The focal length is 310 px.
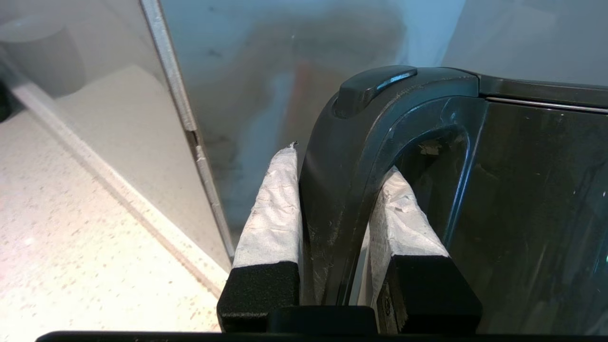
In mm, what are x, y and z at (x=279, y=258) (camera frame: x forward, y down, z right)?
(81, 22, -7)

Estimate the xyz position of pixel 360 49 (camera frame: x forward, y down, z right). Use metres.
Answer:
(0.233, -0.096, 0.042)

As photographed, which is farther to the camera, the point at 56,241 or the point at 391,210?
the point at 56,241

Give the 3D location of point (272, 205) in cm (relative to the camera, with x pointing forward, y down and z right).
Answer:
(10.0, 1.0, -1.1)

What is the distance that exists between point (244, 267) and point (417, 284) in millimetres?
43

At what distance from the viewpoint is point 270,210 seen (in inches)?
3.88

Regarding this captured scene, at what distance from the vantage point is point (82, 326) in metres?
0.280

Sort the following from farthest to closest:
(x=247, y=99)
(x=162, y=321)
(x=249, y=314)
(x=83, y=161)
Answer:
(x=83, y=161), (x=162, y=321), (x=247, y=99), (x=249, y=314)

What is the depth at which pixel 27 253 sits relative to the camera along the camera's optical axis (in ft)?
1.063

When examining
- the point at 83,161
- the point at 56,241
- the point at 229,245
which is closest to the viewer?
the point at 229,245

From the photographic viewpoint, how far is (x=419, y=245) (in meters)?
0.085

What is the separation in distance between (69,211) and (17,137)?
7.29 inches

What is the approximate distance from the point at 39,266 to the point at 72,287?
0.049 m

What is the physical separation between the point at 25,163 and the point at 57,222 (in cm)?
12.7

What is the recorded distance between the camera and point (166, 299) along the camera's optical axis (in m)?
0.299

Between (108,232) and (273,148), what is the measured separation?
0.852 feet

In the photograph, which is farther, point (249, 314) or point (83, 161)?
point (83, 161)

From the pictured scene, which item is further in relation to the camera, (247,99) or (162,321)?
(162,321)

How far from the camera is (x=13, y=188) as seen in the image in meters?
0.381

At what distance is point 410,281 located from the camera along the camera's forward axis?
0.075 meters

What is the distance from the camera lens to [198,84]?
13.0 cm

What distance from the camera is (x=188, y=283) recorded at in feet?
1.018
